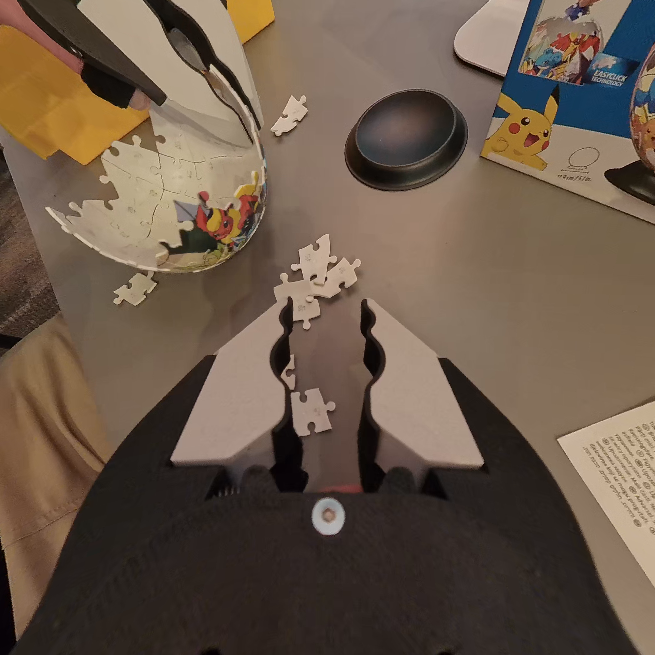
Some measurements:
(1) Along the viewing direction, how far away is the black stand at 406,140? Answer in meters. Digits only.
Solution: 0.200
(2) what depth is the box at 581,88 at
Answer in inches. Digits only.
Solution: 5.2
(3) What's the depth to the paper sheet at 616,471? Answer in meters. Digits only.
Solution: 0.132
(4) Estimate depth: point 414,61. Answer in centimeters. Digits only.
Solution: 23.6
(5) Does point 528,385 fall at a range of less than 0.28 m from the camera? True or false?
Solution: true
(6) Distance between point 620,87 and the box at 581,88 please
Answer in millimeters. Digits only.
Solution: 15
